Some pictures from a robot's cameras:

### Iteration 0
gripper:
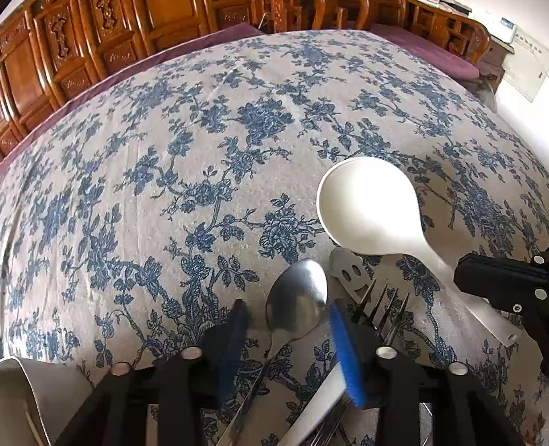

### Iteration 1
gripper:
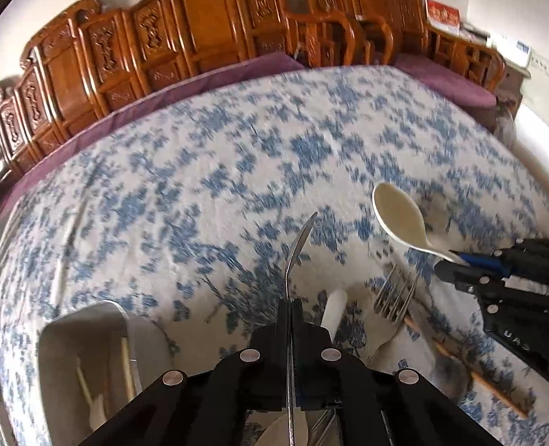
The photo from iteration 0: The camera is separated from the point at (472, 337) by 4.1 inches.
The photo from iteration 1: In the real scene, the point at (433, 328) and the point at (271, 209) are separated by 7.0 inches, point to point.
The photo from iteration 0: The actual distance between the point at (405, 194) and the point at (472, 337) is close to 3.9 inches.
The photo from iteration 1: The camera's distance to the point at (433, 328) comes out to 5.8 inches.
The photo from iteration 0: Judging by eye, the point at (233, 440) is 3.5 inches from the camera.
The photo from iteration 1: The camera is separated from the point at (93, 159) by 14.9 inches.
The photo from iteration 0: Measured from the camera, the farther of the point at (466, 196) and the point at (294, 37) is the point at (294, 37).
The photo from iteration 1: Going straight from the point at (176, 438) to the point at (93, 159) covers 19.8 inches.
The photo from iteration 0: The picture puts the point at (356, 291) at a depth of 5.0 inches.
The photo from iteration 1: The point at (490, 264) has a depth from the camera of 5.0 inches.
